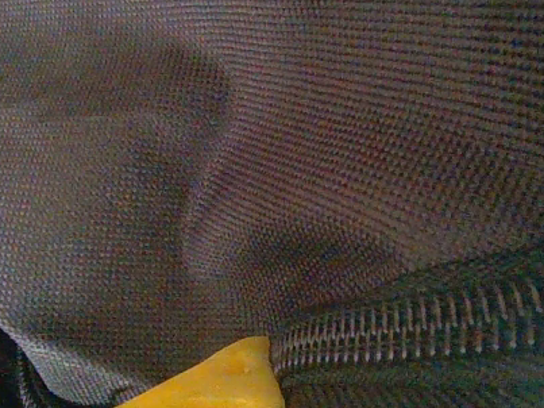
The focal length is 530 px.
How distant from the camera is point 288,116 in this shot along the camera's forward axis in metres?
0.094

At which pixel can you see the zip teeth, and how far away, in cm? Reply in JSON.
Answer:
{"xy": [497, 308], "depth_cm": 6.3}

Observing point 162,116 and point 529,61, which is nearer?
point 529,61

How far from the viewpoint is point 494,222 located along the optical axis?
0.241ft

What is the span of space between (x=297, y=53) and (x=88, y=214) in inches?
2.06

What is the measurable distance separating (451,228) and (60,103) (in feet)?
0.283

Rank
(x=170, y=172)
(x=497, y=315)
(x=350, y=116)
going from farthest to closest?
(x=170, y=172) > (x=350, y=116) > (x=497, y=315)

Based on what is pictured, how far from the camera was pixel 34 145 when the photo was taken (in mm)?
115

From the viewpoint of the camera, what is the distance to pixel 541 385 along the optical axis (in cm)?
6.0

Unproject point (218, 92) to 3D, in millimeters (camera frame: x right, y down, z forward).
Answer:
(-11, -22, 104)

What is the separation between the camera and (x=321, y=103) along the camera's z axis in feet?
0.297

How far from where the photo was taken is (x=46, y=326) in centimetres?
10.6

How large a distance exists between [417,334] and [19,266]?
7.9cm

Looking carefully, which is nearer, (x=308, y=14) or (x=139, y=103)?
(x=308, y=14)

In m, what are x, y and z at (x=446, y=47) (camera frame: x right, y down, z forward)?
(0.026, -0.023, 0.077)

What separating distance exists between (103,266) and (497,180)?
0.243ft

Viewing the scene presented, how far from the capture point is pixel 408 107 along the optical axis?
0.271 feet

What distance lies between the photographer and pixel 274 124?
0.314ft
